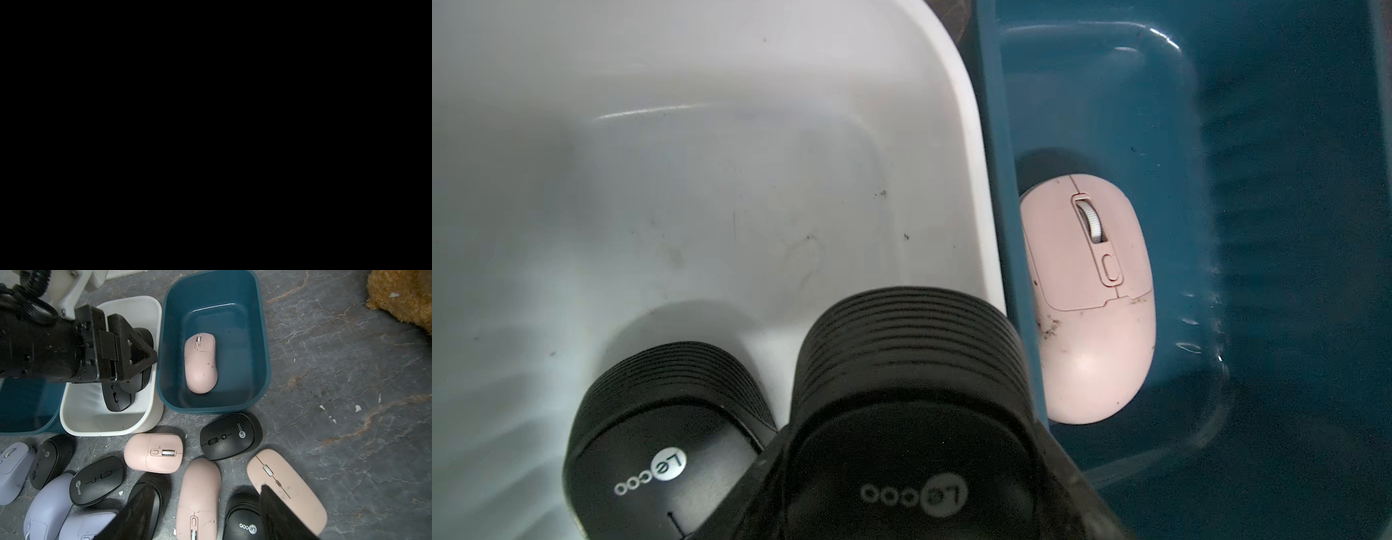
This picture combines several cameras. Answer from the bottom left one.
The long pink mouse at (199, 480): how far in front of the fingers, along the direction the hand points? Approximately 8.6 cm.
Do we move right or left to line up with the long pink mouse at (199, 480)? From what I can see, left.
